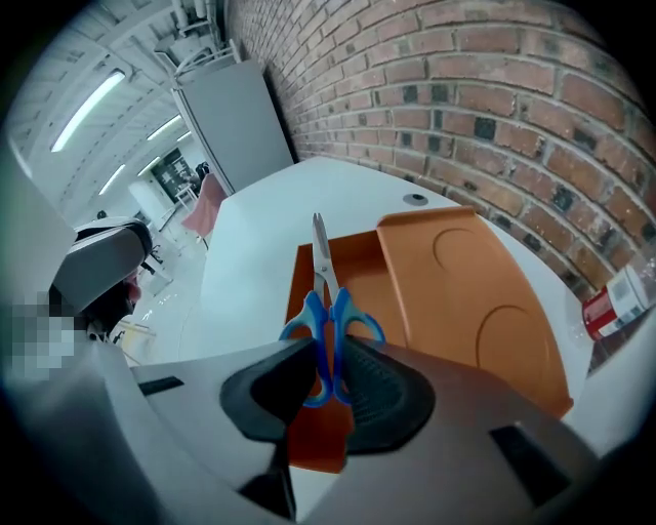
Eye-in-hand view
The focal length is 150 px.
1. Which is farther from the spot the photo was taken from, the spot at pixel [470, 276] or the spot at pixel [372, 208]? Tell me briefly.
The spot at pixel [372, 208] is farther.
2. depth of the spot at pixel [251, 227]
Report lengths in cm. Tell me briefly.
About 41.1 cm.
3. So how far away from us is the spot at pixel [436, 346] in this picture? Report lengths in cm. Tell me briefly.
It's 9.3 cm away.
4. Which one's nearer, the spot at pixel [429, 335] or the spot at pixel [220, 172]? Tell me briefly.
The spot at pixel [429, 335] is nearer the lens.
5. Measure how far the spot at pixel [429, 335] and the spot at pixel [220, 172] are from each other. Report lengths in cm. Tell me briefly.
They're about 127.1 cm apart.
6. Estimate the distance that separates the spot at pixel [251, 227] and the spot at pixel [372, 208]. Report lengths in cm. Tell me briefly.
Roughly 33.2 cm.
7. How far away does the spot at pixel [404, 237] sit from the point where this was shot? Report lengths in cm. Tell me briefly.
It's 16.4 cm away.
